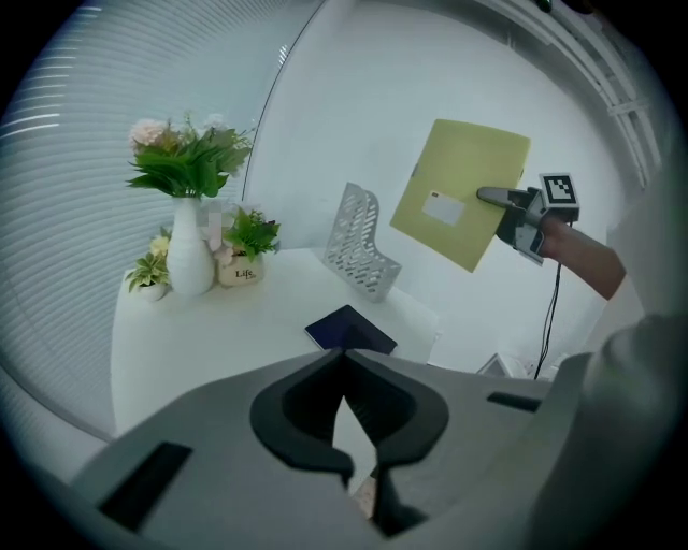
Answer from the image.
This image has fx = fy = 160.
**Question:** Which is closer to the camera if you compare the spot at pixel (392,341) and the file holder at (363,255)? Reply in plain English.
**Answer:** The spot at pixel (392,341) is closer.

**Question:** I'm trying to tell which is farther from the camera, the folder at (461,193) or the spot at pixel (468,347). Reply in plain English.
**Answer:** The spot at pixel (468,347) lies farther out.

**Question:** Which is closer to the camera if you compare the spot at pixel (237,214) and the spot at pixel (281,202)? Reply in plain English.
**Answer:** The spot at pixel (237,214) is nearer the lens.

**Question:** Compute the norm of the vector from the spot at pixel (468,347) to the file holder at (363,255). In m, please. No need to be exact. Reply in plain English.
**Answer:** ~1.27 meters

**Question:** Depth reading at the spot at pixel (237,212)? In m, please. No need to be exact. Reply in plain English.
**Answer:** Somewhere near 0.28 meters.

